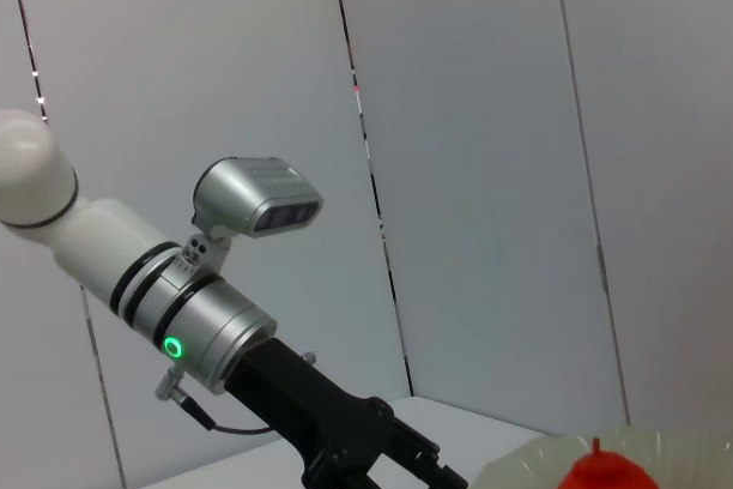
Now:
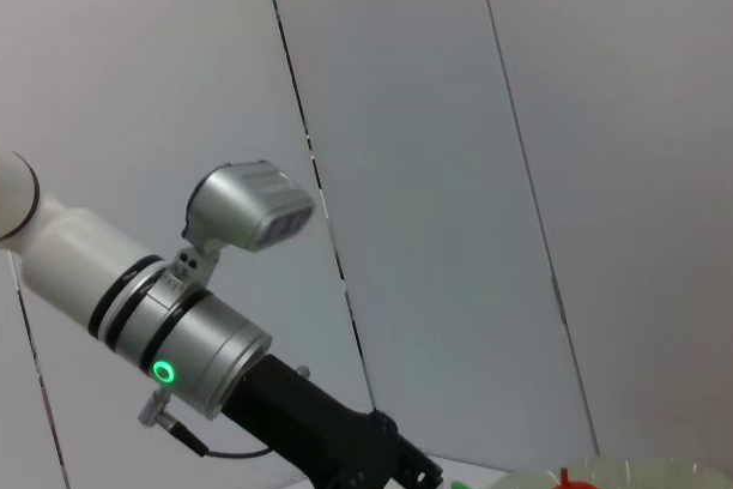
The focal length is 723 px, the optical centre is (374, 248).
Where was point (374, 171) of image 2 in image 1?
[422, 125]
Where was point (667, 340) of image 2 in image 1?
[712, 319]
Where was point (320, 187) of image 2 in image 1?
[365, 137]
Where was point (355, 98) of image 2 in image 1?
[407, 49]
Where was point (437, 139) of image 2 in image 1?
[490, 97]
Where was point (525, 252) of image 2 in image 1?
[572, 218]
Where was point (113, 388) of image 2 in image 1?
hidden
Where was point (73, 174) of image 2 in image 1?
[124, 111]
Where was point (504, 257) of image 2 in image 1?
[550, 222]
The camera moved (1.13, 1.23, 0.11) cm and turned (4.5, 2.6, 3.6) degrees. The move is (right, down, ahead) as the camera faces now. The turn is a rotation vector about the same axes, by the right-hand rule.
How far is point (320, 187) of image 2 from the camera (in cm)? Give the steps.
Same point in image 1: (365, 137)
Lens distortion: small
With the camera's turn undone = (365, 137) rotated by (-4.5, -2.6, -3.6) degrees = (327, 196)
Disparity in y = 196 - 187 = 9 px, too small to triangulate
Estimated depth ≈ 103.7 cm
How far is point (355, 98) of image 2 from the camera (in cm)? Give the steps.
Same point in image 1: (407, 49)
Lens distortion: small
With the camera's turn undone = (407, 49) rotated by (-4.5, -2.6, -3.6) degrees = (363, 108)
Disparity in y = 108 - 98 = 10 px
Pixels from centre = 108 - 248 = -140 px
Depth = (focal length · move down - pixels from centre · move ahead) / disparity = (723 · 1.23 - (-140) · 0.11) / 10 = (889.29 - (-15.4)) / 10 = 904.69 / 10 = 90.5 cm
